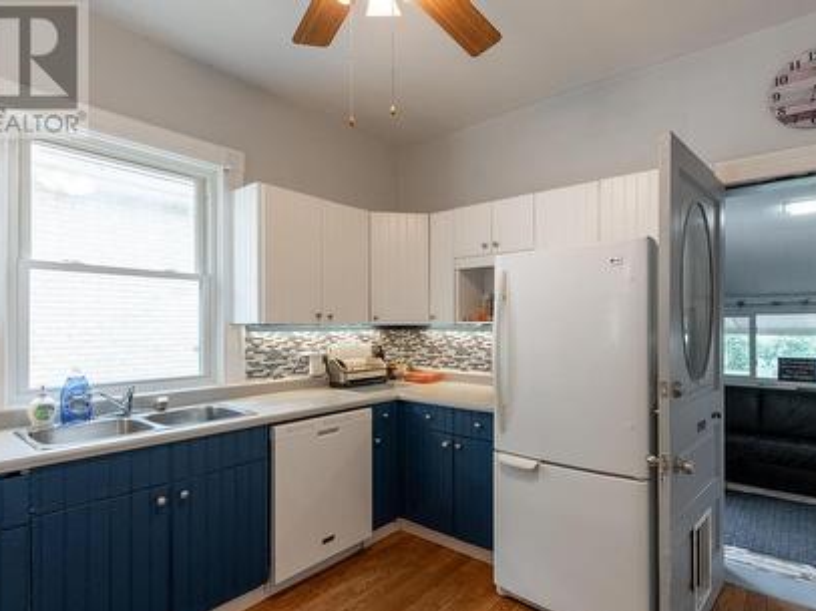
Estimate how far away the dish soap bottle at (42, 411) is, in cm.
185.6
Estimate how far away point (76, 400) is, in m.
1.969
